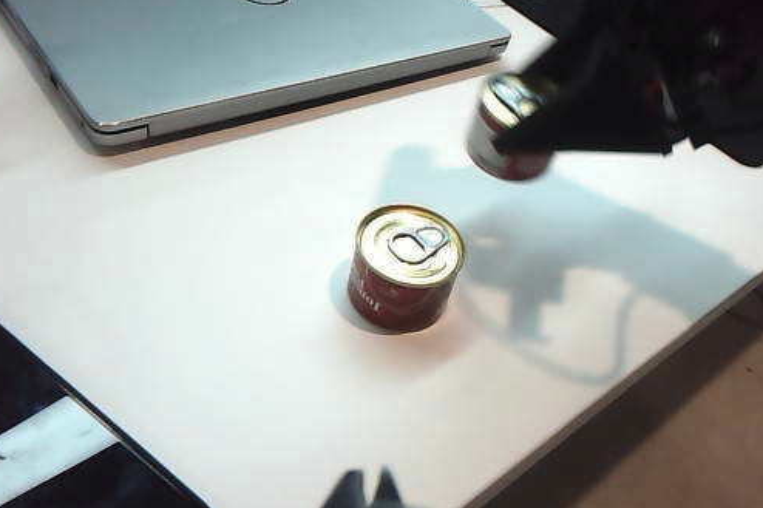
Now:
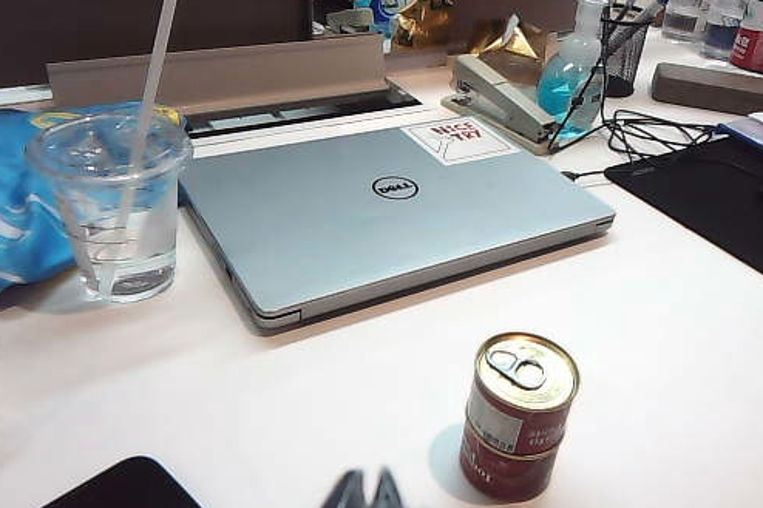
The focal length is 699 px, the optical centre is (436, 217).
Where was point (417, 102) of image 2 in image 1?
out of view
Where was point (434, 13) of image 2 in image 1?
out of view
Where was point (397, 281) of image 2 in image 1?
[266, 98]
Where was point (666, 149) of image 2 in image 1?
out of view
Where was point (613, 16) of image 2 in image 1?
out of view
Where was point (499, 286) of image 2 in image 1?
[385, 108]
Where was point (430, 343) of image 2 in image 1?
[307, 168]
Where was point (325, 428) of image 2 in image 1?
[184, 259]
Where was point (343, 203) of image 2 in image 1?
[199, 4]
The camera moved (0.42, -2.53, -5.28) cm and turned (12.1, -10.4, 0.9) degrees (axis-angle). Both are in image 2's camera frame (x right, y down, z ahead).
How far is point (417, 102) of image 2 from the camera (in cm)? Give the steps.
In image 1: out of view, so can't triangulate
Depth by eye ≈ 83.5 cm
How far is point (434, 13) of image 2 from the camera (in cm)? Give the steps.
In image 1: out of view, so can't triangulate
Depth by eye ≈ 93.0 cm
